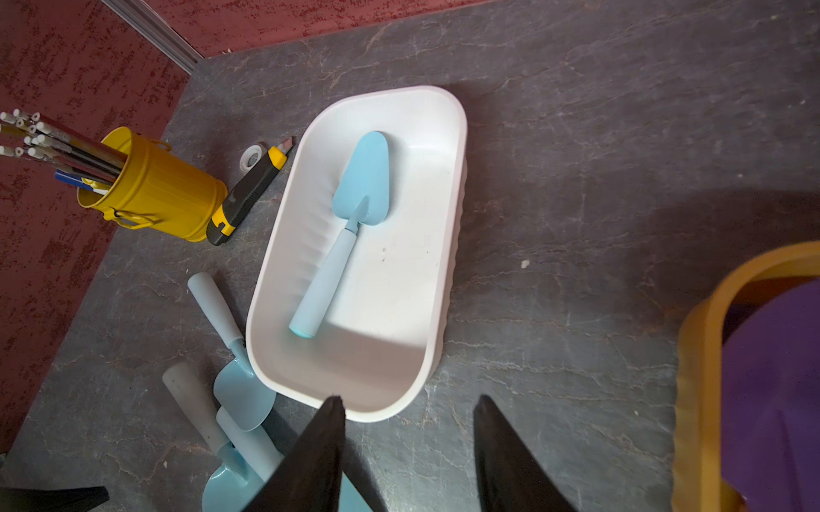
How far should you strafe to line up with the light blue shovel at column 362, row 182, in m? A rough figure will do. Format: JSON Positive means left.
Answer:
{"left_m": 0.05}
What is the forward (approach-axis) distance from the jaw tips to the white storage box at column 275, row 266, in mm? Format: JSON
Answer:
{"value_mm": 159}
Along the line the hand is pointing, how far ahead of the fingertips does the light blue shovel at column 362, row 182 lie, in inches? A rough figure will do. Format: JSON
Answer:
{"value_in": 9}
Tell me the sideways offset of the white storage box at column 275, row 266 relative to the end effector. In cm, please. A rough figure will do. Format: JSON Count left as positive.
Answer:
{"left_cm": 12}
